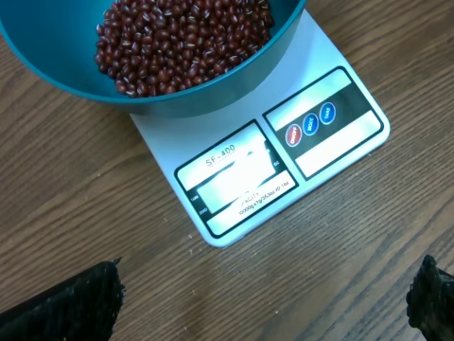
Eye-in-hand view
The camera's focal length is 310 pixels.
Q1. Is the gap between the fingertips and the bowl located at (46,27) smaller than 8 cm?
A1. no

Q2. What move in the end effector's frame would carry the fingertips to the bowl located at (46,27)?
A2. 12.9 cm to the left, then 6.9 cm up, then 12.2 cm forward

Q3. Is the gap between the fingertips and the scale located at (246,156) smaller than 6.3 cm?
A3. no

